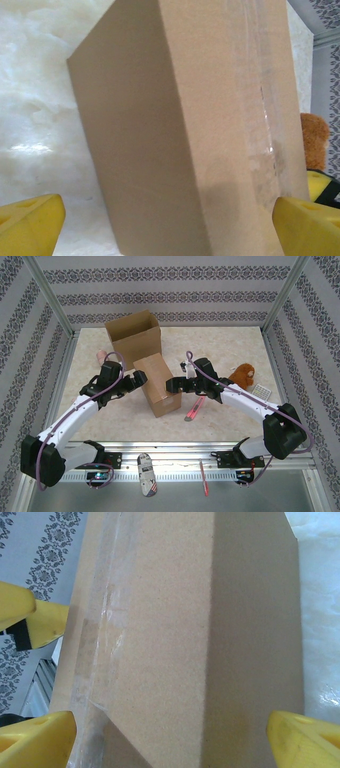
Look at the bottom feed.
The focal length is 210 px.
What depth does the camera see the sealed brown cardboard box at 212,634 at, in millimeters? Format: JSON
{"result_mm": 78}
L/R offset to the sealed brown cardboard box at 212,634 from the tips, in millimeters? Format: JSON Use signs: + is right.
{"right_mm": 15}
